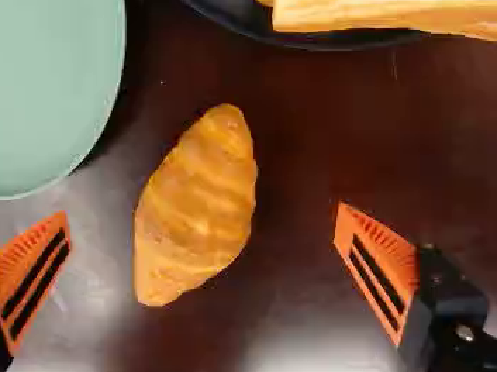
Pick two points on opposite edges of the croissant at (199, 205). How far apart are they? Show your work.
Actual size ≈ 6.6 cm
Edge pixels: (139, 202), (254, 208)
Apparent size = sqrt((254 - 139)^2 + (208 - 202)^2) = 115 px
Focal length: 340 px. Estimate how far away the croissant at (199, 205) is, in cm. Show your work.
Depth = focal length * actual size / apparent size = 340 * 6.6 / 115 = 19.5 cm
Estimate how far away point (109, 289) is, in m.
0.265
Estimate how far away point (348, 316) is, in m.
0.217
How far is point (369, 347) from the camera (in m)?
0.219
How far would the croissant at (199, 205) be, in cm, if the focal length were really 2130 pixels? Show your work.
Depth = focal length * actual size / apparent size = 2130 * 6.6 / 115 = 122.2 cm
